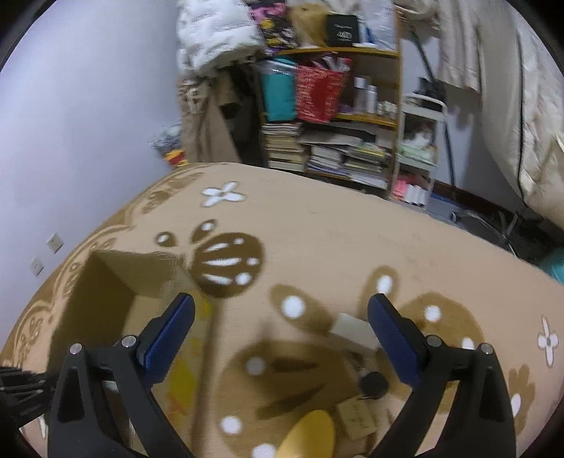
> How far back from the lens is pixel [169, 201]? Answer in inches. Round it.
18
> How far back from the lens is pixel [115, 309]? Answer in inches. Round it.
9
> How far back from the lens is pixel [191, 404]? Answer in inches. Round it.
6
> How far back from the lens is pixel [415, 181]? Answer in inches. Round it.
36
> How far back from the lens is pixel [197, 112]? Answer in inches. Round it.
37
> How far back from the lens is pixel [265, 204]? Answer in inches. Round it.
16
